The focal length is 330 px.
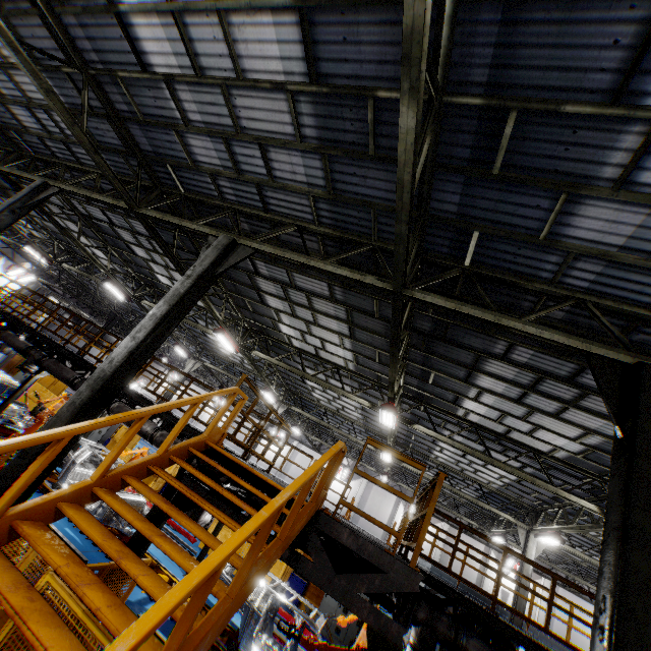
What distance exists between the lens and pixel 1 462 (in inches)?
261

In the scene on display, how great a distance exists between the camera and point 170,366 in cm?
1155

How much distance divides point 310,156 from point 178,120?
10.7 feet

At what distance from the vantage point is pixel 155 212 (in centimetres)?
866

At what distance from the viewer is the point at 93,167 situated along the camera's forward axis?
34.6ft

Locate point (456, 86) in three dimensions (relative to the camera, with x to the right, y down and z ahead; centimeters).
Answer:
(165, -302, 412)

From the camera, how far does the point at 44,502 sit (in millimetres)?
3314

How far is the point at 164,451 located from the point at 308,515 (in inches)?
88.1

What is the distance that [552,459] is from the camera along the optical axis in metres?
10.9

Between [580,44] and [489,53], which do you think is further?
[489,53]

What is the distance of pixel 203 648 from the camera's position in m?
2.75

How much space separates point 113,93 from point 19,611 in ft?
30.0

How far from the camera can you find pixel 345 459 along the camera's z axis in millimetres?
33375

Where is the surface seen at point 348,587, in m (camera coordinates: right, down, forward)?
(0.31, 3.53, 4.38)

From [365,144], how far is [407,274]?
7.54ft

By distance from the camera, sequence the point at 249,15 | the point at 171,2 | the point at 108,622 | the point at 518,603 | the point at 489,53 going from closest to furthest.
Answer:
the point at 108,622 < the point at 489,53 < the point at 249,15 < the point at 171,2 < the point at 518,603

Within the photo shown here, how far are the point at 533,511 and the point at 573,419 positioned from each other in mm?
11200

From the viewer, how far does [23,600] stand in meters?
2.58

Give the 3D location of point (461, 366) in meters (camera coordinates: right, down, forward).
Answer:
(3.82, 1.16, 9.16)

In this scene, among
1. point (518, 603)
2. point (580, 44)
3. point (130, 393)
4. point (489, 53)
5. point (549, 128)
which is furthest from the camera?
point (518, 603)

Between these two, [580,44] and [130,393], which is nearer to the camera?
[580,44]

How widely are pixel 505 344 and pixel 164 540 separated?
7.45 m

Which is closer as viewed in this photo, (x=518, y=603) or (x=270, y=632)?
(x=270, y=632)
